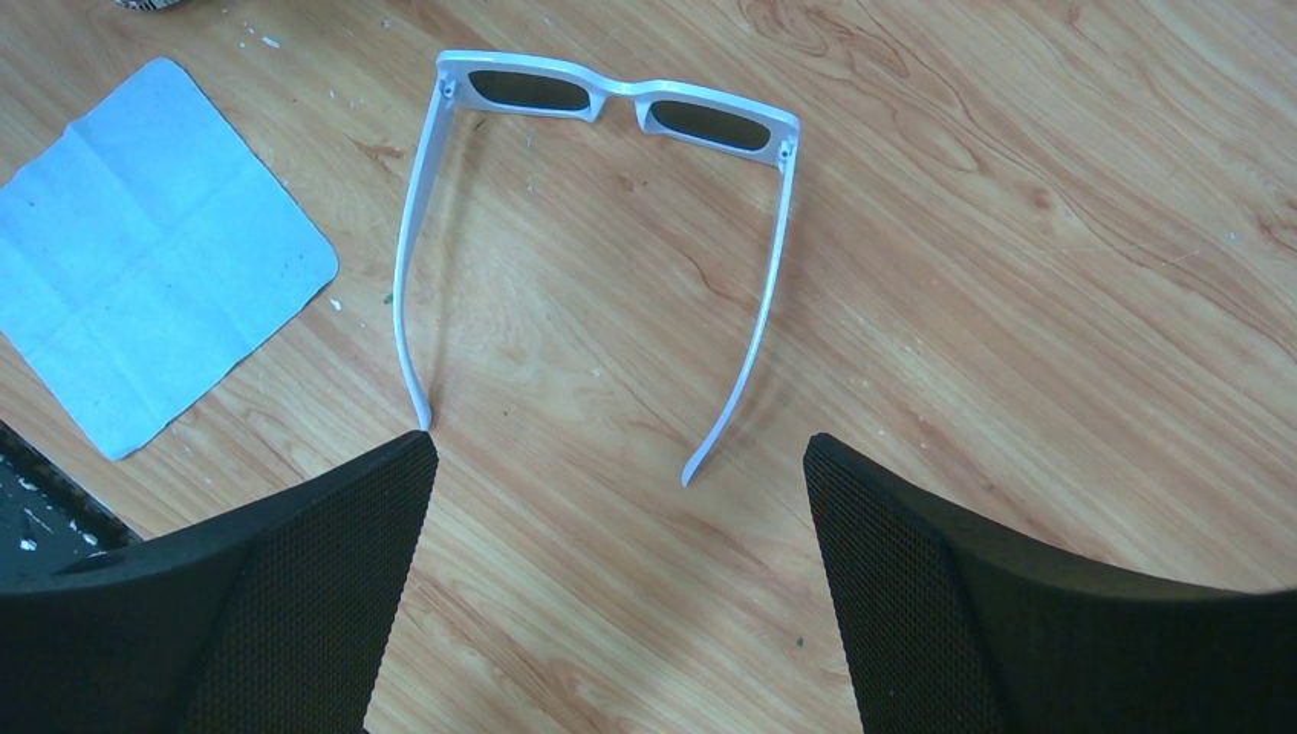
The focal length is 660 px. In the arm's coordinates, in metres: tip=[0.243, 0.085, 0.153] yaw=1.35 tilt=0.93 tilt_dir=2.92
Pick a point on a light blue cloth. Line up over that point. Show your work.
Light blue cloth: at (169, 259)
Where the gripper would land: (631, 429)
Gap right in the image ≈ -0.211 m
Gap up in the image ≈ 0.077 m
Image right, in the arm's axes = (cos(yaw), sin(yaw)) = (cos(1.35), sin(1.35)) = (0.219, 0.976)
Image up, in the arm's axes = (-sin(yaw), cos(yaw)) = (-0.976, 0.219)
Move = gap right · image right + gap up · image up = -0.211 · (0.219, 0.976) + 0.077 · (-0.976, 0.219) = (-0.121, -0.189) m
Target = tip + move = (0.243, 0.085) + (-0.121, -0.189) = (0.122, -0.104) m
Length of the move = √((-0.121)² + (-0.189)²) = 0.224 m
Lined up already (within 0.02 m)? 0.224 ≥ 0.02, so no
